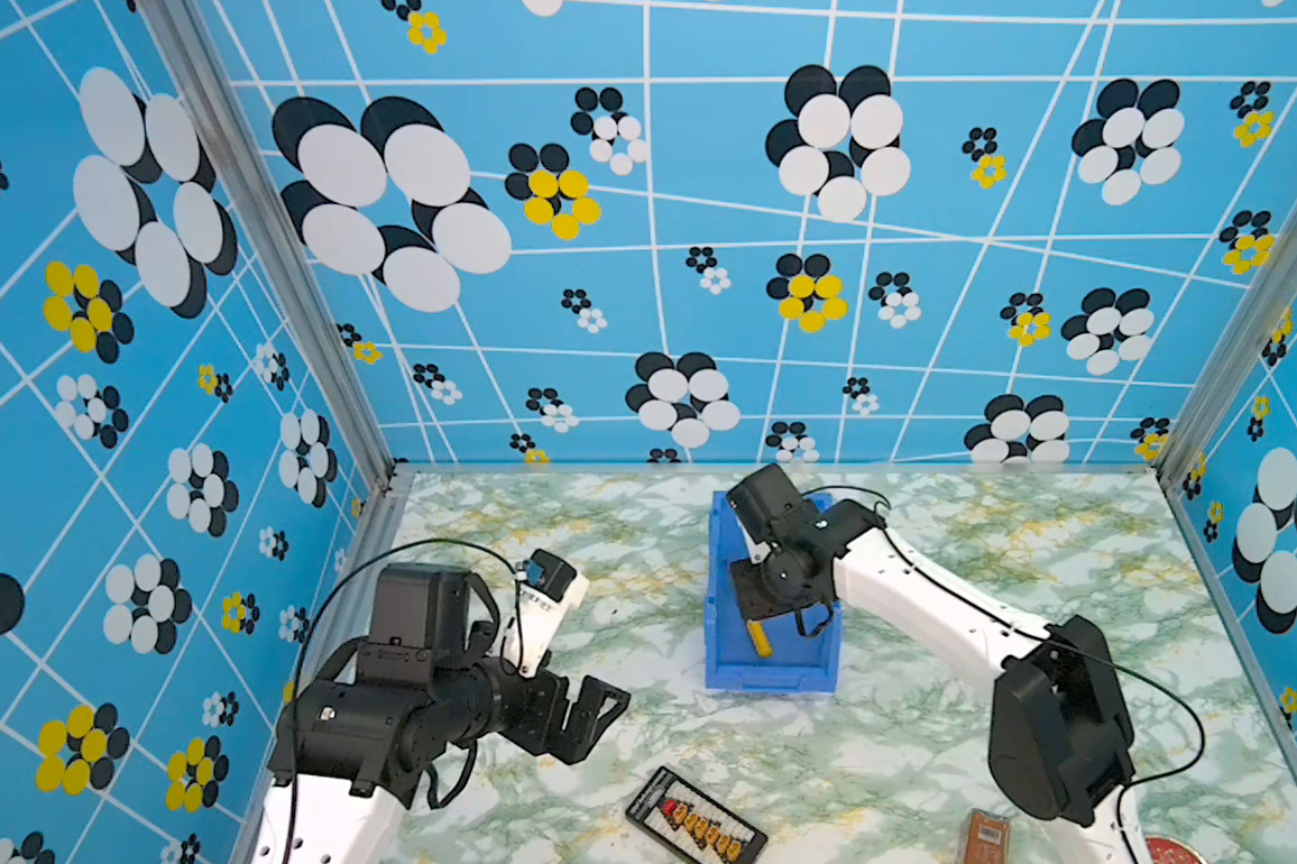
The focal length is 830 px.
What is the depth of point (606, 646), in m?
1.04
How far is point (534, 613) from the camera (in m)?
0.64
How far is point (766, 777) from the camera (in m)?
0.93
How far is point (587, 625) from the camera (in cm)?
106.3
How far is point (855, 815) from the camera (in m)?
0.90
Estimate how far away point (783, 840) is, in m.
0.88
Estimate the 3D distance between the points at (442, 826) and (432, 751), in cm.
43.8
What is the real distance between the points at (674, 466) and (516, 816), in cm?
57.1
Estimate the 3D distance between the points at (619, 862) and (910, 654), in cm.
42.6
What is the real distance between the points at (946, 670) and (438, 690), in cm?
65.3
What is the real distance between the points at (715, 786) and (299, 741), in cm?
52.7
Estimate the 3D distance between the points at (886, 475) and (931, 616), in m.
0.61
